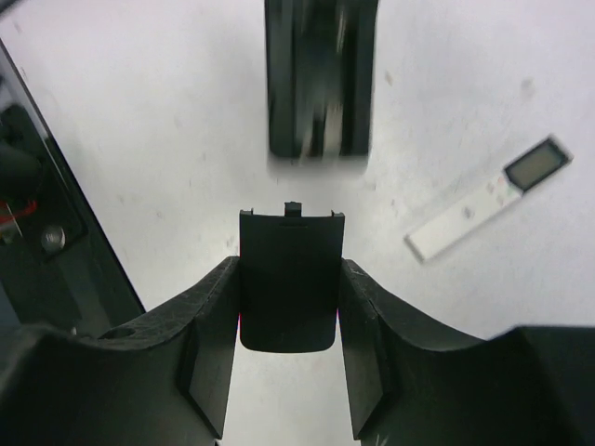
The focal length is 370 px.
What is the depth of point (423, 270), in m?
0.339
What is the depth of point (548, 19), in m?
0.349
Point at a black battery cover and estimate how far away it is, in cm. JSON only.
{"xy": [288, 279], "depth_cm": 14.5}
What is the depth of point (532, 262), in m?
0.323
